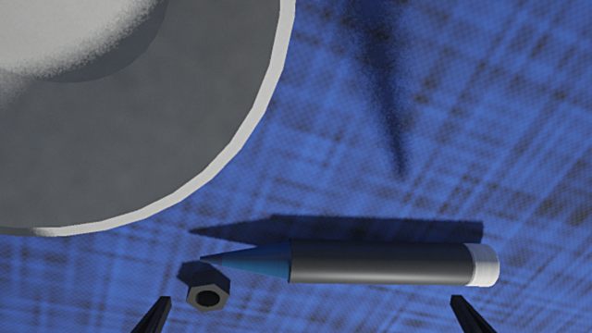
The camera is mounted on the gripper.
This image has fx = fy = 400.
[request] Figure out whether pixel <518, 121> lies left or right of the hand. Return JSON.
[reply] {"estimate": "right"}
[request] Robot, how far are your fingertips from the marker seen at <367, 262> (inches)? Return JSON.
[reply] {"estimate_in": 1.2}
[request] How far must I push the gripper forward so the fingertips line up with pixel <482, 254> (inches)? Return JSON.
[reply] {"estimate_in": 1.1}
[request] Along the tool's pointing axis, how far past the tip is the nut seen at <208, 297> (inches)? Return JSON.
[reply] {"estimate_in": 1.2}
